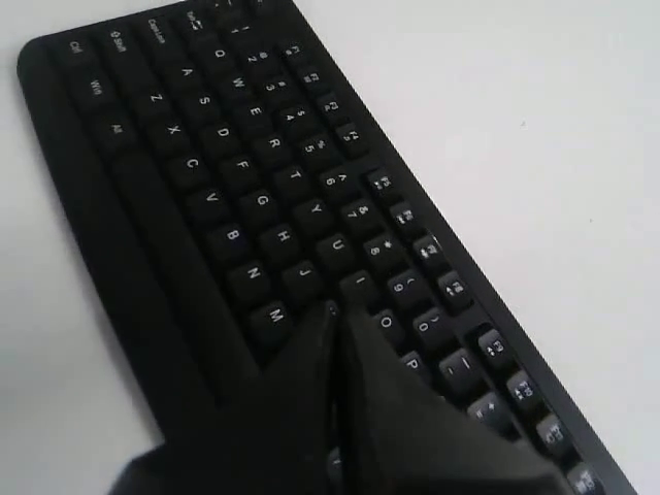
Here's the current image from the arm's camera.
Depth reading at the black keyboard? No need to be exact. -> Around 22 cm.
